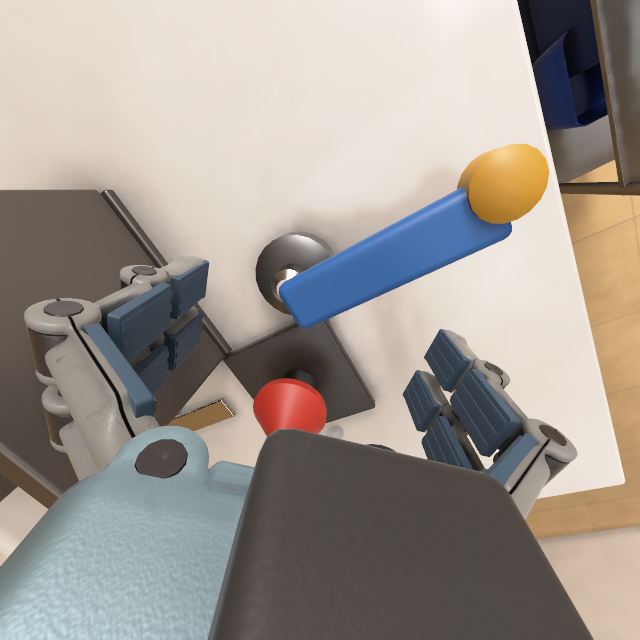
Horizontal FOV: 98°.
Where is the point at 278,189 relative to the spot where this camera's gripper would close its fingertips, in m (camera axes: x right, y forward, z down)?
(-0.032, 0.073, -0.113)

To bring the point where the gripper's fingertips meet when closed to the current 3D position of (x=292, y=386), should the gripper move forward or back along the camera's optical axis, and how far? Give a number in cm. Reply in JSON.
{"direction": "forward", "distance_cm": 8.6}

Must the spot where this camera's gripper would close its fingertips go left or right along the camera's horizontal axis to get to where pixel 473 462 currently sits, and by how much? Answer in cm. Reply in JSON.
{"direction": "right", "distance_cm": 6.3}

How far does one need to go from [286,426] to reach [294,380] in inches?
1.51

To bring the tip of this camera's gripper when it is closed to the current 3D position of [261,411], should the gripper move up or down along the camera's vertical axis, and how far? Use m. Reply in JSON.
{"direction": "down", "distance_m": 0.071}

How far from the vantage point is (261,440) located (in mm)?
351

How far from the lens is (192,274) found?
118 millimetres

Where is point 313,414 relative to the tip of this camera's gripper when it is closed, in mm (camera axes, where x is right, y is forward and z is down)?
(-4, 86, 72)

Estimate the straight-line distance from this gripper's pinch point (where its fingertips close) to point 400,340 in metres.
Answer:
0.140

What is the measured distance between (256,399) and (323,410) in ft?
0.198

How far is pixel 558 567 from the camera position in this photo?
1512 mm

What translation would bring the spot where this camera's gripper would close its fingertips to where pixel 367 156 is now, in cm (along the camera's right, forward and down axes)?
(3.7, 5.5, -12.9)

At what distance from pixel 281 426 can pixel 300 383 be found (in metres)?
0.038

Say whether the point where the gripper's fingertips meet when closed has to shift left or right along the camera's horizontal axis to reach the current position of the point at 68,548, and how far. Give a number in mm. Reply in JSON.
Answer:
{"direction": "left", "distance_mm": 29}

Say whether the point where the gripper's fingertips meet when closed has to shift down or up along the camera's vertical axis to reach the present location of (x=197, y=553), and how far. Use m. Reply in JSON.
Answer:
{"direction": "down", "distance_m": 0.023}

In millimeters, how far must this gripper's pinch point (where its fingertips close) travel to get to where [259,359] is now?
149

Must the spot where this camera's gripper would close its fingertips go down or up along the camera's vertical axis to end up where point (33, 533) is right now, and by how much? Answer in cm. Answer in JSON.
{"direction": "down", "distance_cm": 1.9}

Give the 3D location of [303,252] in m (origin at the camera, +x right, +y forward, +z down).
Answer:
(-0.013, 0.216, -0.053)

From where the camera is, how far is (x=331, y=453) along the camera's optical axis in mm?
31

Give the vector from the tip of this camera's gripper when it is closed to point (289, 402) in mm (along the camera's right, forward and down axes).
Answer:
(-24, 81, 60)
